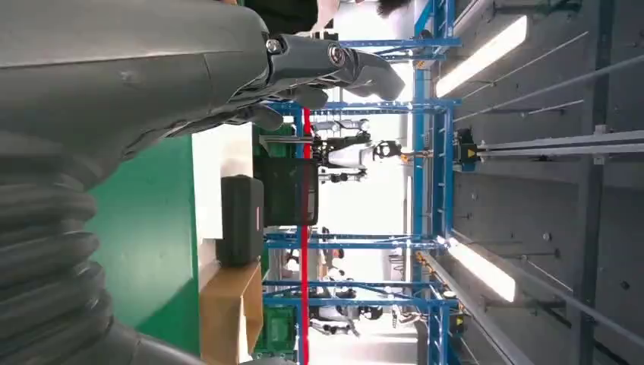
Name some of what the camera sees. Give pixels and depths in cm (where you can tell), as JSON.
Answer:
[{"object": "red vertical bar", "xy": [304, 251]}, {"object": "grey ceiling", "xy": [547, 212]}, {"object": "brown cardboard box", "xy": [227, 311], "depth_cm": 83.2}, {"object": "black case", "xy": [241, 220]}]

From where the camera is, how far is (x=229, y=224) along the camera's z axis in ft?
3.154
